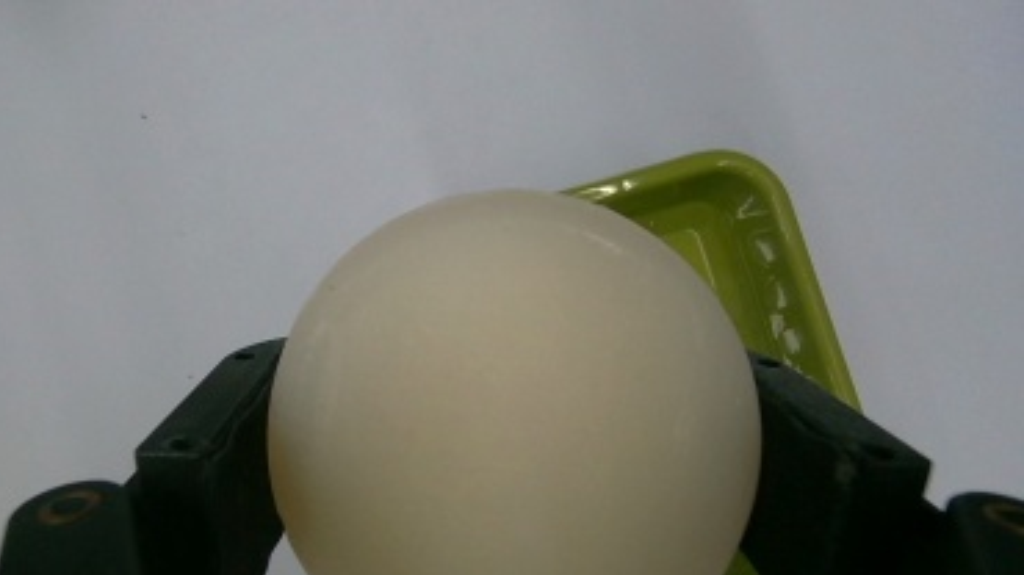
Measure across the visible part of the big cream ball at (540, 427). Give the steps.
True size: about 6.2 cm
Opposite edges: (269, 427), (756, 427)
Apparent size = 756 - 269 = 487 px
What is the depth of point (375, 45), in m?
0.219
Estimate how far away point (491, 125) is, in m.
0.214
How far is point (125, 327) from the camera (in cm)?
21.4
